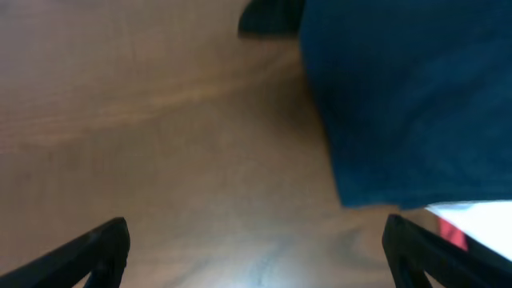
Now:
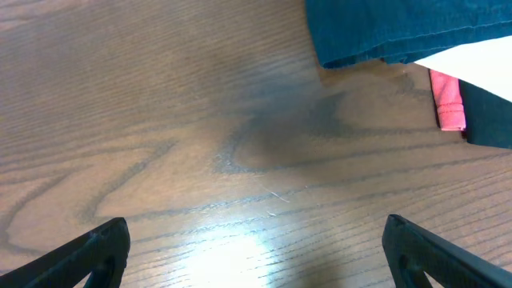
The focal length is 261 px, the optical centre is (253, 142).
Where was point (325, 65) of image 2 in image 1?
[347, 206]
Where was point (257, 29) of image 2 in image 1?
[284, 162]
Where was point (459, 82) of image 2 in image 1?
[463, 234]
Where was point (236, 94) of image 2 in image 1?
[265, 221]
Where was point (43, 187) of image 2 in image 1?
out of view
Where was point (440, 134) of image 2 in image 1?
hidden
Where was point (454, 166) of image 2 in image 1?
out of view
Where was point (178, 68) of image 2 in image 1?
[215, 191]
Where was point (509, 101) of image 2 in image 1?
[508, 261]
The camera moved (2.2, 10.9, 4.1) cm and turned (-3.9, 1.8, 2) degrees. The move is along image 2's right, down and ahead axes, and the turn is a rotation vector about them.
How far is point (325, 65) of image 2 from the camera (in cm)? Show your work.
In image 1: (347, 206)
Lens distortion: small
Corrected for the turn = (347, 206) rotated by (3.9, -1.8, -2) degrees = (338, 184)
Shift in y = 184 − 65 = 119 px
Pixels from centre = 184 − 142 = 42 px
Depth = (focal length × move down − pixels from centre × move ahead) / shift = (261 × 10.9 − 42 × 4.1) / 119 = (2844.9 − 172.2) / 119 = 2672.7 / 119 = 22.5 cm
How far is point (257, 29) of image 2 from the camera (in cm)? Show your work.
In image 1: (284, 162)
Lens distortion: small
Corrected for the turn = (284, 162) rotated by (3.9, -1.8, -2) degrees = (276, 143)
Shift in y = 143 − 29 = 114 px
Pixels from centre = 143 − 142 = 1 px
Depth = (focal length × move down − pixels from centre × move ahead) / shift = (261 × 10.9 − 1 × 4.1) / 114 = (2844.9 − 4.1) / 114 = 2840.8 / 114 = 24.9 cm
